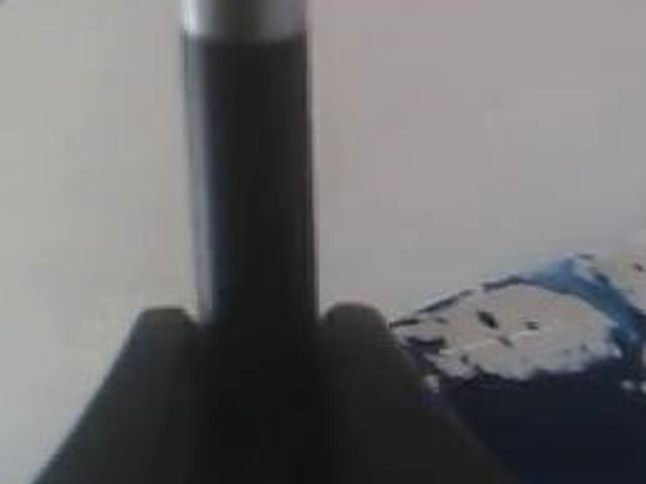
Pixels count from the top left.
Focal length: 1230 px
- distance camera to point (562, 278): 27.4 cm.
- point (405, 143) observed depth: 35.1 cm.
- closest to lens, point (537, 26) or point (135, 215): Point (537, 26).
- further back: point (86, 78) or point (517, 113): Point (86, 78).
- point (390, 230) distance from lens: 35.4 cm.
